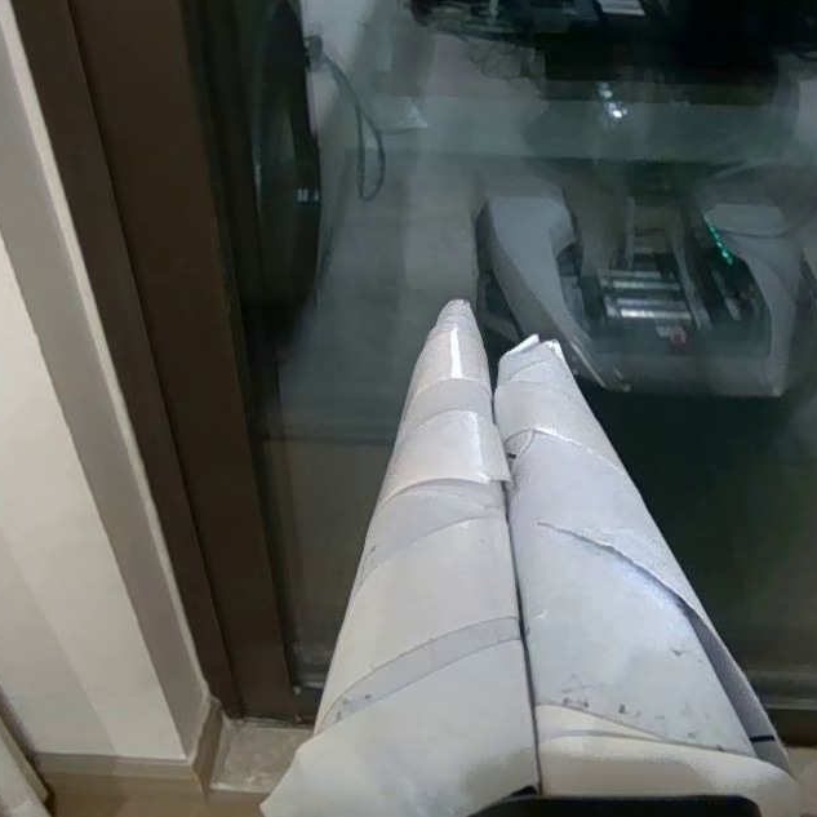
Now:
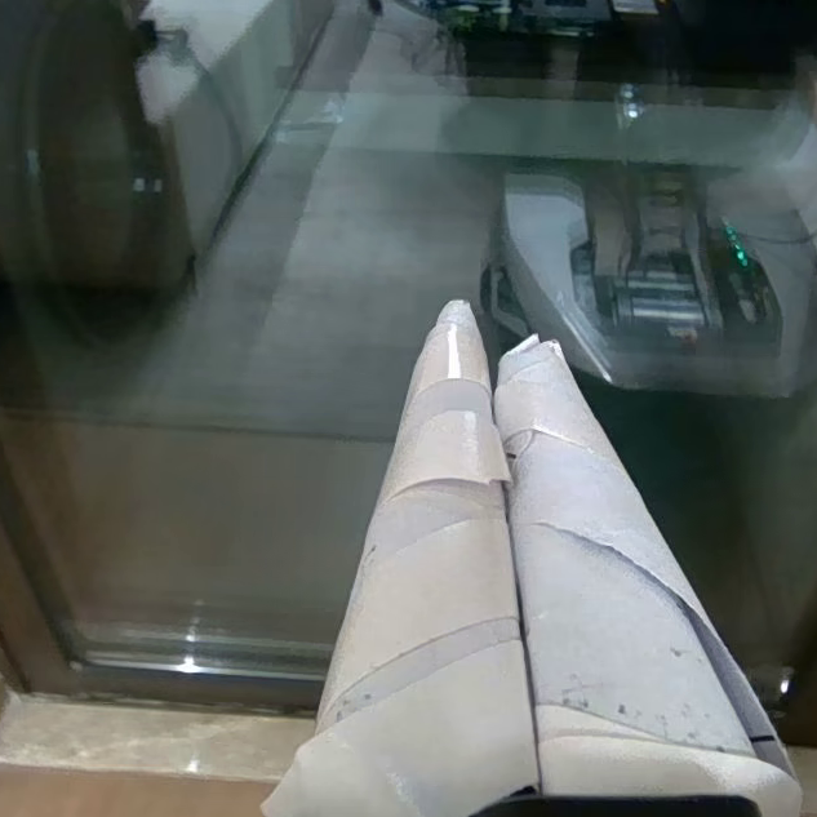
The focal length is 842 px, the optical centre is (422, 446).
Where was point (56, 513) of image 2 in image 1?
[308, 535]
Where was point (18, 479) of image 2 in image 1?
[281, 502]
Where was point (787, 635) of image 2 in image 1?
out of view
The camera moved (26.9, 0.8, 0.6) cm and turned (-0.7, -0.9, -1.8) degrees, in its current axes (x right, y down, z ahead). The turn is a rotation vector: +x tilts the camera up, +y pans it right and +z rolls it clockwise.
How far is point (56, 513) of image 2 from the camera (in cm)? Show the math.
Same point in image 1: (308, 535)
Lens distortion: small
Without the rotation = (308, 535) rotated by (0.7, 0.9, 1.8) degrees = (319, 521)
Shift in x = 319 − 56 = 263 px
Pixels from centre = 319 − 422 = -103 px
Depth = (focal length × move right − pixels from centre × move ahead) / shift = (842 × 26.9 − (-103) × 0.6) / 263 = (22649.8 − (-61.8)) / 263 = 22711.6 / 263 = 86.4 cm
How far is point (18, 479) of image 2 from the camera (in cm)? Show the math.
Same point in image 1: (281, 502)
Lens distortion: small
Without the rotation = (281, 502) rotated by (0.7, 0.9, 1.8) degrees = (293, 487)
Shift in x = 293 − 18 = 275 px
Pixels from centre = 293 − 422 = -129 px
Depth = (focal length × move right − pixels from centre × move ahead) / shift = (842 × 26.9 − (-129) × 0.6) / 275 = (22649.8 − (-77.4)) / 275 = 22727.2 / 275 = 82.6 cm
